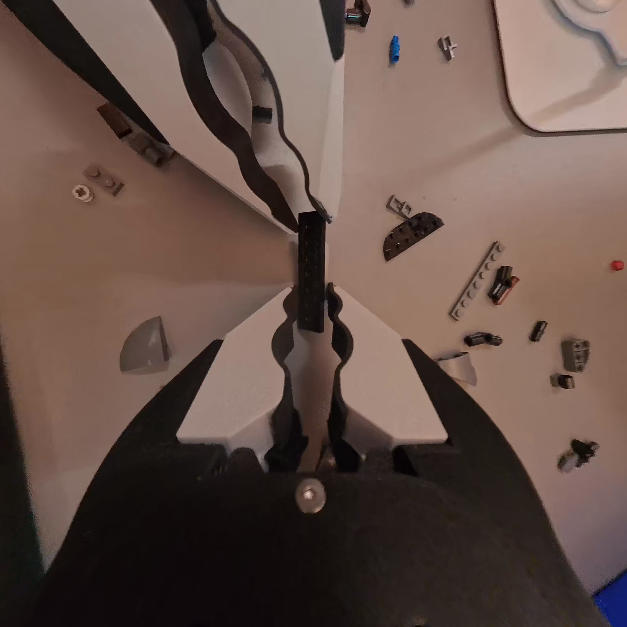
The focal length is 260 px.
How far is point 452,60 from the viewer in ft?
0.60

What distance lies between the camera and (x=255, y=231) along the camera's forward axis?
15.5 cm

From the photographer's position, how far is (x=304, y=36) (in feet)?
0.23

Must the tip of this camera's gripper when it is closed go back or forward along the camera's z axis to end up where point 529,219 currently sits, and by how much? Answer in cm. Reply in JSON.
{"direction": "forward", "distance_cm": 4.1}

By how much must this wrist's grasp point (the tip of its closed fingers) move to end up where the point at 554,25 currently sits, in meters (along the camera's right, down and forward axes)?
(0.179, -0.200, 0.044)

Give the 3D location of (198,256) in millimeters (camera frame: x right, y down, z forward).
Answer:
(-65, -32, 148)

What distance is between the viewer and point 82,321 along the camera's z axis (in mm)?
136

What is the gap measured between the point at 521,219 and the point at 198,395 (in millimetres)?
237

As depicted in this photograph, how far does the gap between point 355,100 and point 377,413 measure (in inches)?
7.51

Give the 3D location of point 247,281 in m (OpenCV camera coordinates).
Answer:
(-0.039, -0.018, 0.153)

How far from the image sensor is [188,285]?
147mm

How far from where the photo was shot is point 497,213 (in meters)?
0.19

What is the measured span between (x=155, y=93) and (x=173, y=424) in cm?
10.1

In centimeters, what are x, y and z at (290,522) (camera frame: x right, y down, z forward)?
(-0.4, 3.6, 4.6)

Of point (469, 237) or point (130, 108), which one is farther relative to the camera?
point (469, 237)

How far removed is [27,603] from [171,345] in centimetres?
13.0

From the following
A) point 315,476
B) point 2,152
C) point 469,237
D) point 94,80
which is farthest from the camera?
point 469,237

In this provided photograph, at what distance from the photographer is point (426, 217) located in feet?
0.56

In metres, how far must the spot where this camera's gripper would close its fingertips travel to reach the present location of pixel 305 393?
0.06

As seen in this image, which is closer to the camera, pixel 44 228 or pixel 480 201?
pixel 44 228

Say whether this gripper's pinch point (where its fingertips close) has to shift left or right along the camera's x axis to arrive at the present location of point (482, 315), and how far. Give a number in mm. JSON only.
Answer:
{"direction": "right", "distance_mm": 118}

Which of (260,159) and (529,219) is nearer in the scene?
(260,159)

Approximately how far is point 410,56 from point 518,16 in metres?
0.09

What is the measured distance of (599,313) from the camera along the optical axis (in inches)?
8.06

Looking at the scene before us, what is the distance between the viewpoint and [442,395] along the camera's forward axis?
7.4 cm

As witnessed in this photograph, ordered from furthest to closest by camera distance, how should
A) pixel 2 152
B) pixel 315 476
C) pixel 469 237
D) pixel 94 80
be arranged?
pixel 469 237
pixel 2 152
pixel 94 80
pixel 315 476

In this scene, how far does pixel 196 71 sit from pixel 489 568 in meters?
0.14
